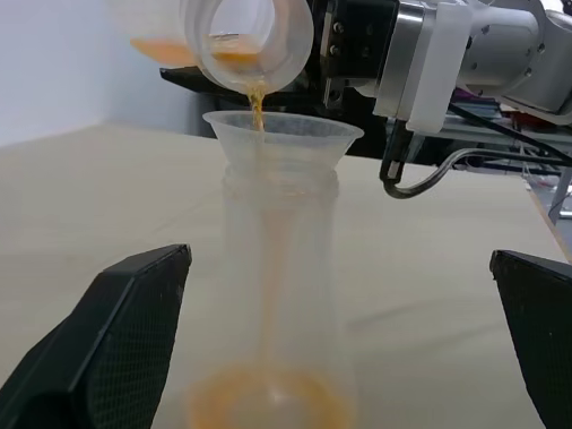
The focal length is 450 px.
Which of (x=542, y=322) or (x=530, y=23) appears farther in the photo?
(x=530, y=23)

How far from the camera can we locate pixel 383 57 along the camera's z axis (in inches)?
8.11

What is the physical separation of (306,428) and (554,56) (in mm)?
242

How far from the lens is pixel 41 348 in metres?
0.06

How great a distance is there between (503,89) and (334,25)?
0.11 m

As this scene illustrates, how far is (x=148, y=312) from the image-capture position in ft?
0.25

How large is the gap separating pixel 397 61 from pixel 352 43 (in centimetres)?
2.3

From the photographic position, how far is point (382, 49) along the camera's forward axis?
20.5cm

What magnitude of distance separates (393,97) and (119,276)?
0.17 m

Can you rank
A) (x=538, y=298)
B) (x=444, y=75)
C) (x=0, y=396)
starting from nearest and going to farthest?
(x=0, y=396), (x=538, y=298), (x=444, y=75)

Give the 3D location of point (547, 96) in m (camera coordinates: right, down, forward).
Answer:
(0.153, -0.069, 0.254)

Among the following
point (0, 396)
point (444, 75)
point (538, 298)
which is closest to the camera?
point (0, 396)

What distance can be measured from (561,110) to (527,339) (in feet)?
0.76

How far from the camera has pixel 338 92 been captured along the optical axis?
22.1cm

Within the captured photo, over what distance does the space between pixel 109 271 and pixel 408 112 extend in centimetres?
16.9

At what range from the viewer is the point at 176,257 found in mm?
93

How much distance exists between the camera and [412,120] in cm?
20.8

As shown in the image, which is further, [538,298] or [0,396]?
[538,298]

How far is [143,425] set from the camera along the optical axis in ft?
0.24

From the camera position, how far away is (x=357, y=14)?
19.8 centimetres

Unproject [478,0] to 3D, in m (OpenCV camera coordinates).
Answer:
(0.100, -0.111, 0.229)

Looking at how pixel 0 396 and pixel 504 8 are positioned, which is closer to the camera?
pixel 0 396

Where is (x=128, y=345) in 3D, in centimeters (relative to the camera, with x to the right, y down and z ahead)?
(-2.4, 2.0, 6.8)
